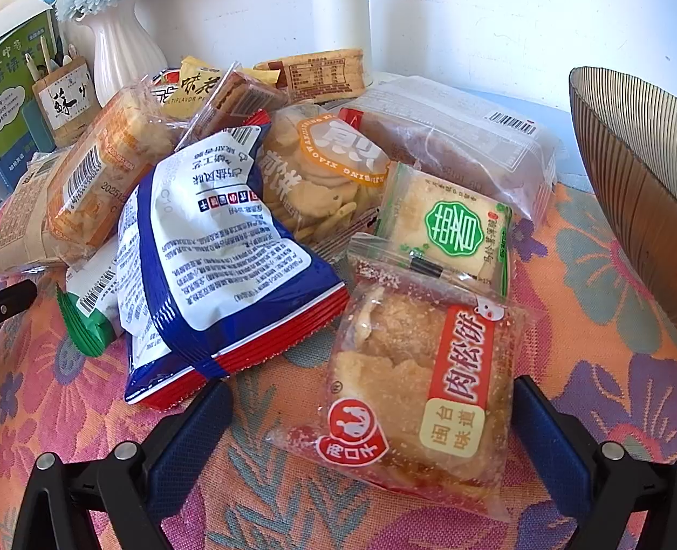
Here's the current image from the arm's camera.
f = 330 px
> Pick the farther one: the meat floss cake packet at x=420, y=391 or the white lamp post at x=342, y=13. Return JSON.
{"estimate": "white lamp post"}
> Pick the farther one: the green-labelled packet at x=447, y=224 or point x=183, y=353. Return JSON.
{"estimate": "green-labelled packet at x=447, y=224"}
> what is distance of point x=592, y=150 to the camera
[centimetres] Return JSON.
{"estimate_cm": 10.1}
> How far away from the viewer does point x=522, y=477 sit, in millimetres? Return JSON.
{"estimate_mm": 81}
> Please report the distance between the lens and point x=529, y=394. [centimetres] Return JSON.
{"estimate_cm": 8.2}
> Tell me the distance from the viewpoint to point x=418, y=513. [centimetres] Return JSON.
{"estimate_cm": 8.0}
